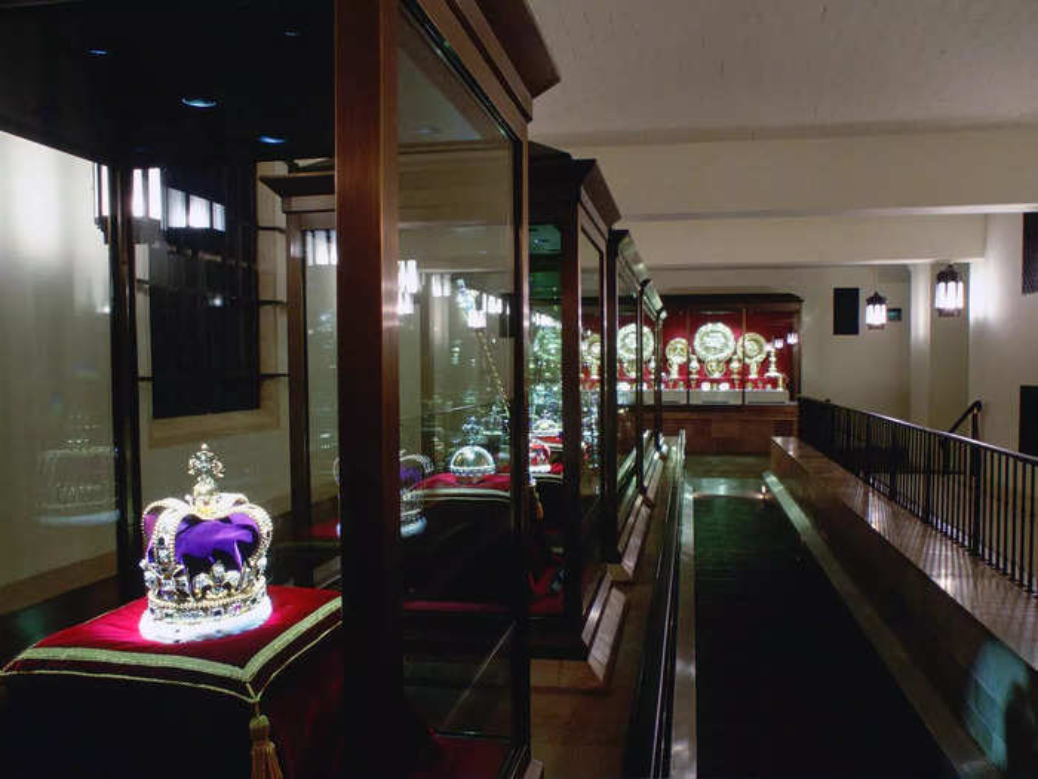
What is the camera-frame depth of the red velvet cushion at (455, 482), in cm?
249.2
